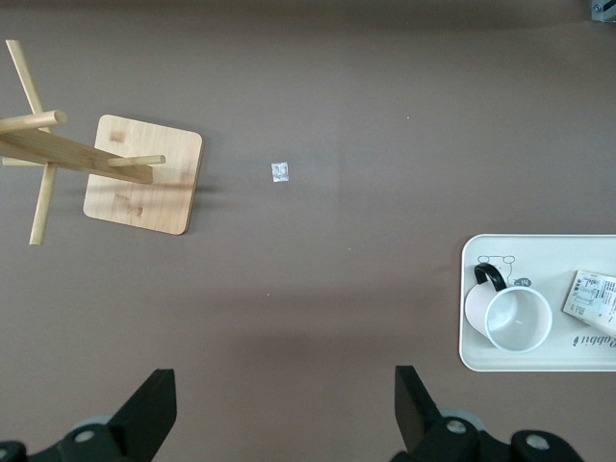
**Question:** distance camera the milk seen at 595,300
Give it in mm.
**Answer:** 546 mm

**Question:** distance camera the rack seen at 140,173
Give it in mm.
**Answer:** 525 mm

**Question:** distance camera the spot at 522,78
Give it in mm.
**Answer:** 579 mm

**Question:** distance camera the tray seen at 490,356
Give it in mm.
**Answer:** 597 mm

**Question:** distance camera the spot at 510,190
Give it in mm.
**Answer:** 587 mm

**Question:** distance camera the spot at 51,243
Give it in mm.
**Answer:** 582 mm

